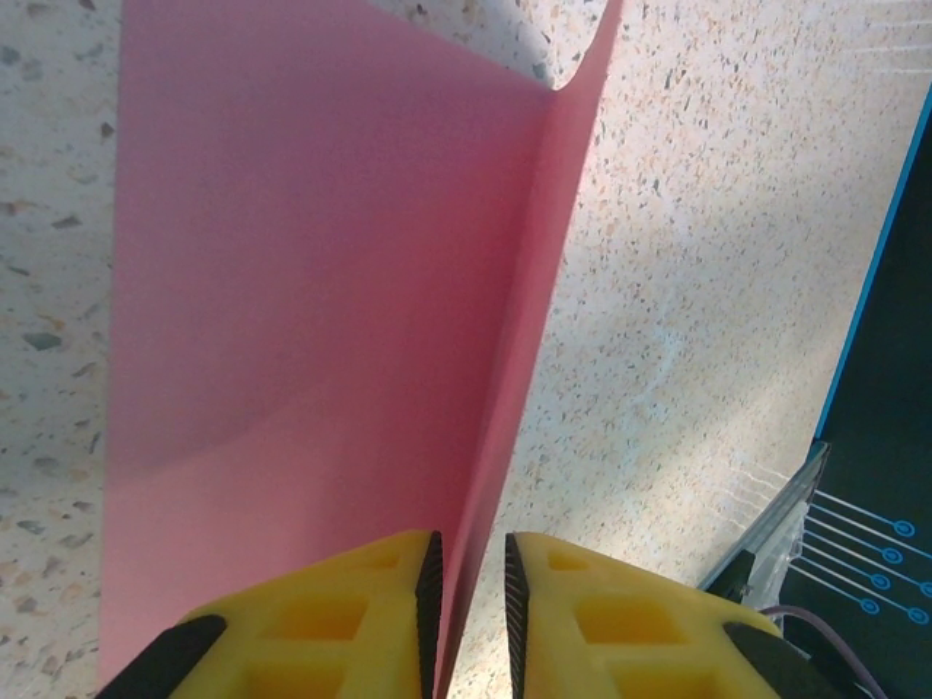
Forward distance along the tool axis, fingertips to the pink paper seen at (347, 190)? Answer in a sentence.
The gripper's remaining advance to be level with the pink paper seen at (347, 190) is 41 millimetres.
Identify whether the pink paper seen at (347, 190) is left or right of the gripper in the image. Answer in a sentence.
The lateral correction needed for the pink paper seen at (347, 190) is to the left.
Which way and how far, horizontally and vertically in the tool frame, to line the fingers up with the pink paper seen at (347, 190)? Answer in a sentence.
The alignment correction needed for the pink paper seen at (347, 190) in the gripper's frame is 24 millimetres left and 51 millimetres up.
